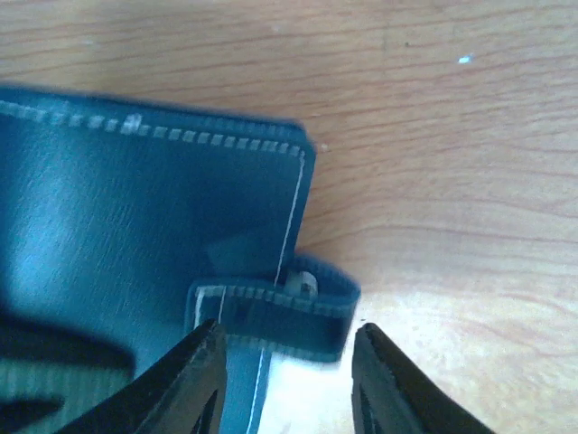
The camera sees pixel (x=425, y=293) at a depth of 12 centimetres.
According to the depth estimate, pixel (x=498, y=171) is 11 centimetres from the camera.
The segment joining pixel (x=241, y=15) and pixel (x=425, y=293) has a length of 11 centimetres.
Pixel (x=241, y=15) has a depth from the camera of 11 centimetres.
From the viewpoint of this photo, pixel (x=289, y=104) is 11 centimetres away.
